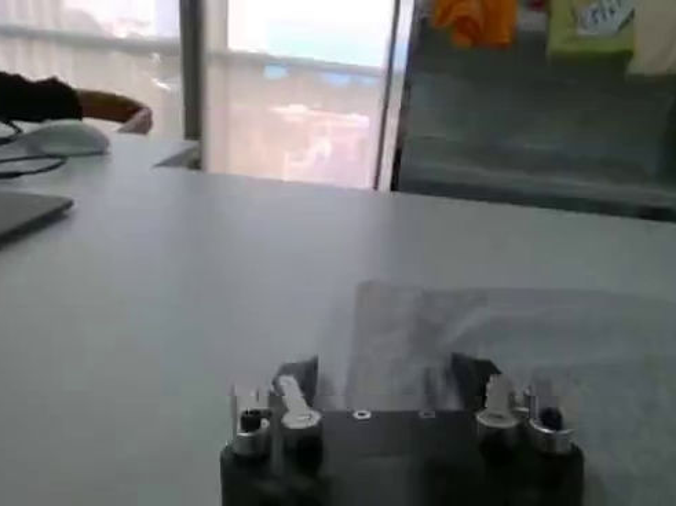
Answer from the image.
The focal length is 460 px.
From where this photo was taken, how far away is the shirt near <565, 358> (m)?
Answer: 0.262 meters.
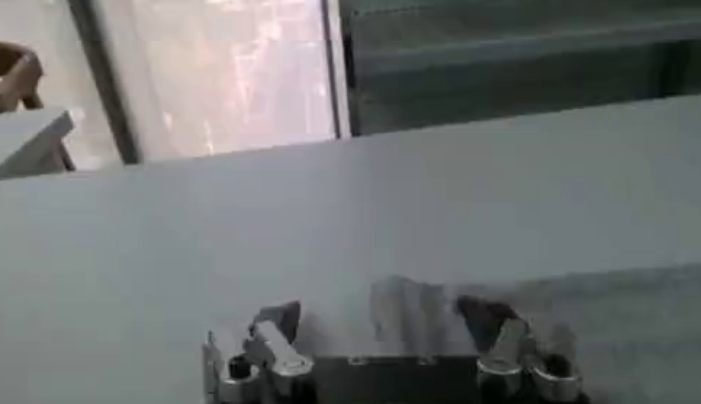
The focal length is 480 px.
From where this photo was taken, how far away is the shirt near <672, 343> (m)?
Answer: 0.196 meters.
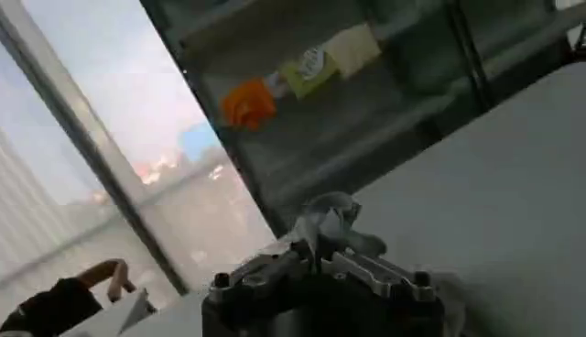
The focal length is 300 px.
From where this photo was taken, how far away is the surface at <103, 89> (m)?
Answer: 1.562 meters.
